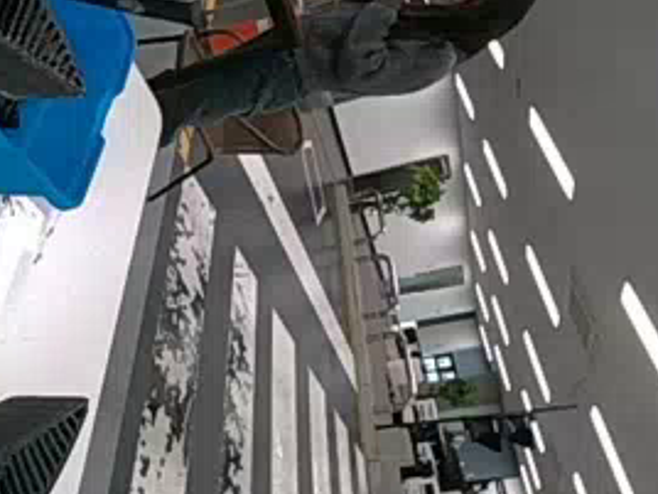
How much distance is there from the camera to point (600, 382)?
17.559 ft

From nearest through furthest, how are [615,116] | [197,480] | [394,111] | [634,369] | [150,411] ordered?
1. [150,411]
2. [197,480]
3. [615,116]
4. [634,369]
5. [394,111]

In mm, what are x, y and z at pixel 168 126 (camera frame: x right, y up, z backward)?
(-484, 361, -1558)

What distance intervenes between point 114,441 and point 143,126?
135.6cm

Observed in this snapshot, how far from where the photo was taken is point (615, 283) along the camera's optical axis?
15.398 ft

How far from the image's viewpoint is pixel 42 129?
0.52 m

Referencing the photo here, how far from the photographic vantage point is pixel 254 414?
314.3cm

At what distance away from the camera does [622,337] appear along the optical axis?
475.0cm

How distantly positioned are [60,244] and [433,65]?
133.6 cm

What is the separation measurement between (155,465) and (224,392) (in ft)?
2.64

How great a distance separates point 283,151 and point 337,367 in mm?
4185

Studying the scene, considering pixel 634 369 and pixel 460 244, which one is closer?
pixel 634 369

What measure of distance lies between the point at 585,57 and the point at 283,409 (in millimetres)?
3603

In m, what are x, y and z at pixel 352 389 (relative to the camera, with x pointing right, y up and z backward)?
(0.268, -1.738, -6.565)

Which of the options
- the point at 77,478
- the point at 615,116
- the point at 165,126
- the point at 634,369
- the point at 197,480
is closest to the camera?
the point at 77,478

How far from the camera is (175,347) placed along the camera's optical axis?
234.5 cm

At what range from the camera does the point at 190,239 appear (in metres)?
2.79

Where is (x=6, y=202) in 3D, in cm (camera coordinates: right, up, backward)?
(-30.3, 4.2, -47.2)

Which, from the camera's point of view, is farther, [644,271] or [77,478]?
[644,271]

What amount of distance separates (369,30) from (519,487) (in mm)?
8087

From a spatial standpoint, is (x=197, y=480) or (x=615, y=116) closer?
(x=197, y=480)

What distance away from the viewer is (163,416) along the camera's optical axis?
6.951 ft

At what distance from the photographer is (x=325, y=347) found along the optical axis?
556.8 cm
